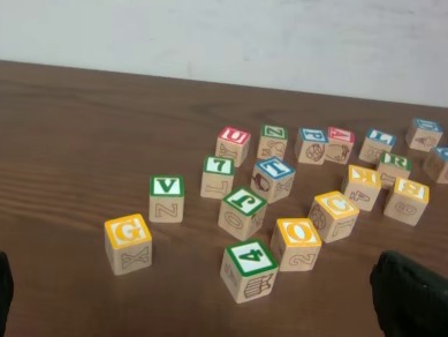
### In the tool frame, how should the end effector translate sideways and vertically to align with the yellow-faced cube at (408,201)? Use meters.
right 0.206 m; down 0.133 m

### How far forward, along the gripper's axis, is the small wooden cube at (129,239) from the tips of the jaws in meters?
about 0.146 m

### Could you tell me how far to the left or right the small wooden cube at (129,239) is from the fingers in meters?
left 0.044 m

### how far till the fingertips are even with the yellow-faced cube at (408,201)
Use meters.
about 0.219 m

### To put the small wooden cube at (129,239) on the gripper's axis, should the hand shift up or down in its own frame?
down

